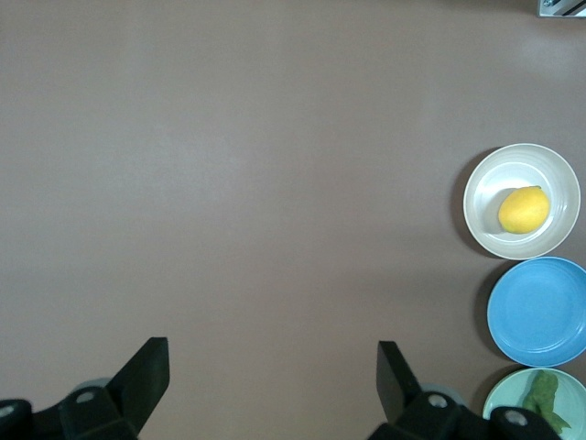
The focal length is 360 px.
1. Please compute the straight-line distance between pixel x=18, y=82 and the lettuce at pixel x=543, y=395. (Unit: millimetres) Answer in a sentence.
That's roughly 1071 millimeters.
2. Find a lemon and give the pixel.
x=524, y=210
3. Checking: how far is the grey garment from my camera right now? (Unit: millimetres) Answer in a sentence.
This photo doesn't show any grey garment.
